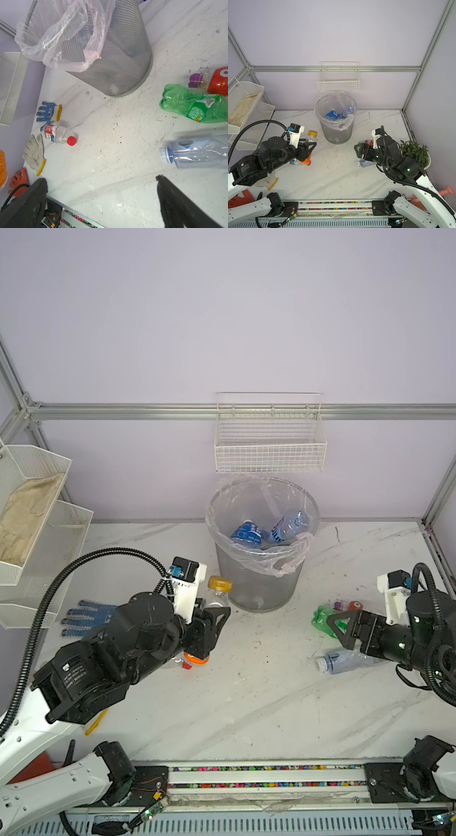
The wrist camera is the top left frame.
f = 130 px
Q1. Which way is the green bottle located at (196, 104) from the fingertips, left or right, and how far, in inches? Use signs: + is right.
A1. 8.2

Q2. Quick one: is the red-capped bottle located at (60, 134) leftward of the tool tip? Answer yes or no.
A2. yes

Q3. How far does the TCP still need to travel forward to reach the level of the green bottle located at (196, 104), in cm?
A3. 18.6

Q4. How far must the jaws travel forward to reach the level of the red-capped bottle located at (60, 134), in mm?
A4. 354

